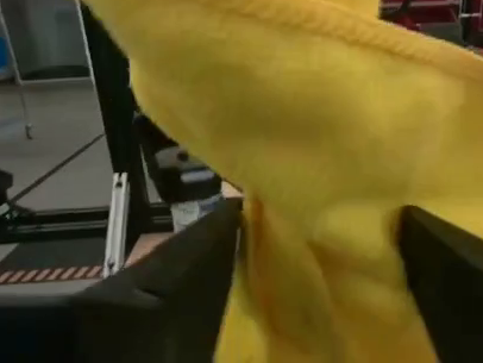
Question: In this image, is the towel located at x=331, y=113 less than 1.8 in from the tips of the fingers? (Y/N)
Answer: Y

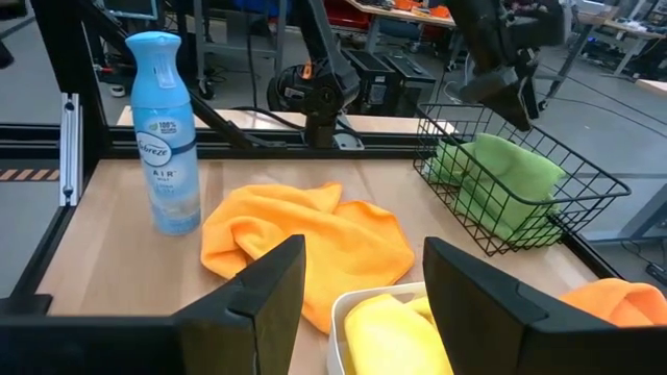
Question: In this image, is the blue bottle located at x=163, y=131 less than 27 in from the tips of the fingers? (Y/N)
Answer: Y

